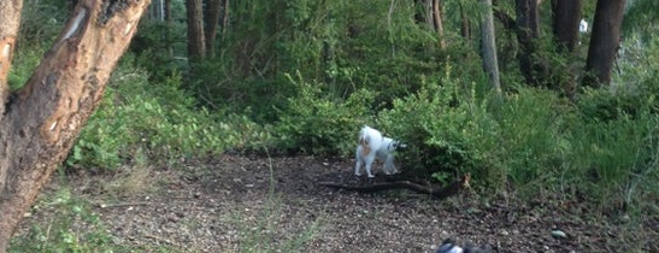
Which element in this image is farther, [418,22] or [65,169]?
[418,22]

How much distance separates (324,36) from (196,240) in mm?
9258

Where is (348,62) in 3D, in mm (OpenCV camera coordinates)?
(302, -1009, 16385)

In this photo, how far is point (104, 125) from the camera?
33.3 feet

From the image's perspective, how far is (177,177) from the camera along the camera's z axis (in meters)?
10.1

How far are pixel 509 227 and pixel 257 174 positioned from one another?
10.3ft

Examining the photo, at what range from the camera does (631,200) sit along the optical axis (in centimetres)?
870

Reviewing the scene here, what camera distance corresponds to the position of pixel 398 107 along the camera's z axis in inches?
406

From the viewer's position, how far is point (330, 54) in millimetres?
16761

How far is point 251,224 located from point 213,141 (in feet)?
13.4

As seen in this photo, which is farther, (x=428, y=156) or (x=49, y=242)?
(x=428, y=156)

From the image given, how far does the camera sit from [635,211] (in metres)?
8.54

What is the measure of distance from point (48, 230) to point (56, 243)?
0.45ft

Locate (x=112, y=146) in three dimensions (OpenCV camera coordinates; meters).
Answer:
(-2.03, 0.19, 9.81)

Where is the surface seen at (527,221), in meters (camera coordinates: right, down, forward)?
(1.60, 0.76, 8.45)

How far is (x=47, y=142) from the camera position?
5.74 metres

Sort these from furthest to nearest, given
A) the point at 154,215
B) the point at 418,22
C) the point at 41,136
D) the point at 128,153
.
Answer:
the point at 418,22
the point at 128,153
the point at 154,215
the point at 41,136

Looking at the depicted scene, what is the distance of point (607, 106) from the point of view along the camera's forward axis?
36.9 feet

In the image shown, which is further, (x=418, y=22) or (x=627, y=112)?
(x=418, y=22)

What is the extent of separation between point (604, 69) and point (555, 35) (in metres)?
1.82

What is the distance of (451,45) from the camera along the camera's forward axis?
16952mm

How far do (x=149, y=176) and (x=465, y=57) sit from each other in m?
7.87

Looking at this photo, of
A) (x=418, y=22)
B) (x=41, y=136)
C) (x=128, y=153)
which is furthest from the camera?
(x=418, y=22)
